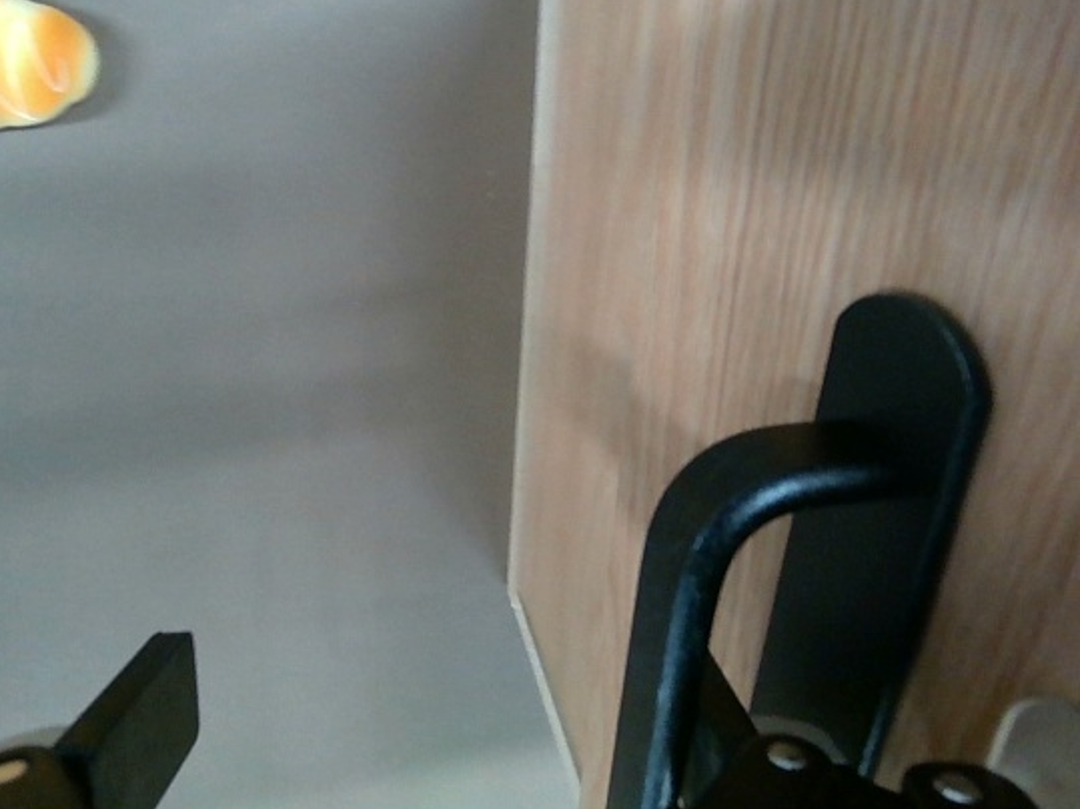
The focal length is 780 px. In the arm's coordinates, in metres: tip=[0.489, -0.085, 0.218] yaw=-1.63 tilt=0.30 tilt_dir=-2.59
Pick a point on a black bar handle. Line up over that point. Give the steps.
Black bar handle: at (692, 605)
Spot straight below the gripper: (363, 285)
Offset right in the picture ~ 0.041 m
Offset up in the picture ~ 0.026 m, after correcting for the viewing angle (in raw pixels, the point is below the landing spot)
Picture right, in the arm's axes = (cos(yaw), sin(yaw)) = (cos(-1.63), sin(-1.63)) = (-0.059, -0.998)
Picture up, in the arm's axes = (-sin(yaw), cos(yaw)) = (0.998, -0.059)
Move = offset right * picture right + offset up * picture up = 0.041 * (-0.059, -0.998) + 0.026 * (0.998, -0.059) = (0.024, -0.042) m
Goal = tip + move = (0.489, -0.085) + (0.024, -0.042) = (0.513, -0.127) m
Distance to move = sqrt(0.024**2 + (-0.042)**2) = 0.048 m
Lined up before moving (within 0.02 m)? 0.048 >= 0.02, so no
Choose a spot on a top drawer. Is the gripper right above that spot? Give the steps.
Top drawer: at (732, 165)
Spot straight below the gripper: (363, 285)
Offset right in the picture ~ 0.082 m
Offset up in the picture ~ 0.081 m
Picture right, in the arm's axes = (cos(yaw), sin(yaw)) = (cos(-1.63), sin(-1.63)) = (-0.059, -0.998)
Picture up, in the arm's axes = (-sin(yaw), cos(yaw)) = (0.998, -0.059)
Move = offset right * picture right + offset up * picture up = 0.082 * (-0.059, -0.998) + 0.081 * (0.998, -0.059) = (0.076, -0.087) m
Goal = tip + move = (0.489, -0.085) + (0.076, -0.087) = (0.565, -0.172) m
Distance to move = sqrt(0.076**2 + (-0.087)**2) = 0.116 m
Lined up (within 0.02 m)? 0.116 >= 0.02, so no
